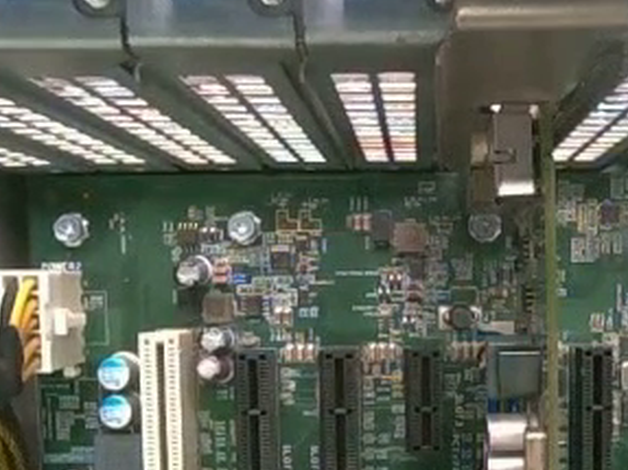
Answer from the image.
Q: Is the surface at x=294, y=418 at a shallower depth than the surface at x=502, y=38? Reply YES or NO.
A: NO
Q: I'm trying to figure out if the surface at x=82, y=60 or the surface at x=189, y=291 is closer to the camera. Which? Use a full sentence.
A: When the surface at x=82, y=60 and the surface at x=189, y=291 are compared by distance to the camera, the closer is the surface at x=82, y=60.
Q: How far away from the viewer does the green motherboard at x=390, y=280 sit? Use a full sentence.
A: The distance between the camera and the green motherboard at x=390, y=280 comes out to 21.2 cm.
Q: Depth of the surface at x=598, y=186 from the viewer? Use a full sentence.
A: The z-distance from the camera to the surface at x=598, y=186 is 20.7 cm.
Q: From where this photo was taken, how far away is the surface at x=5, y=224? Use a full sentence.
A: In this image, the depth of the surface at x=5, y=224 is roughly 22.5 cm.
